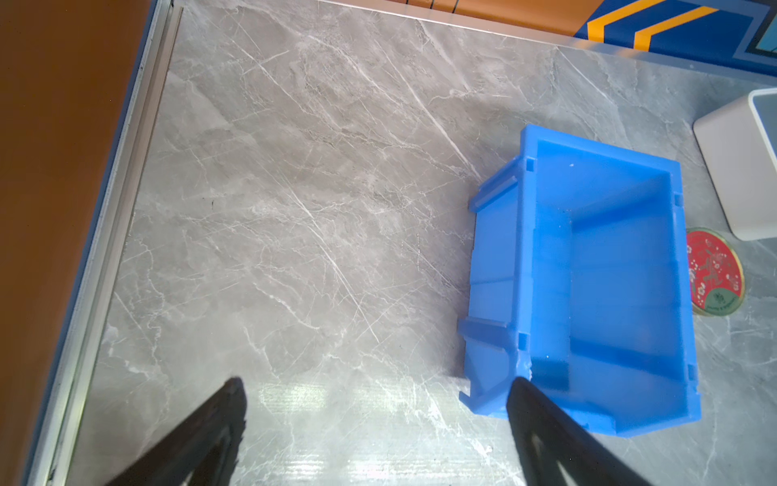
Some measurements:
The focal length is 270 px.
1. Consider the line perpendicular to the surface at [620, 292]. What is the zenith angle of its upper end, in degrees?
90 deg
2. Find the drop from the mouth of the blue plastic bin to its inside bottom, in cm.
10.9cm
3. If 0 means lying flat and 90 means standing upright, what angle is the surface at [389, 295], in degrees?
0 deg
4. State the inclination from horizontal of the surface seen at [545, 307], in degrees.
0 deg
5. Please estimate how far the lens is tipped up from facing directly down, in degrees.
14 deg
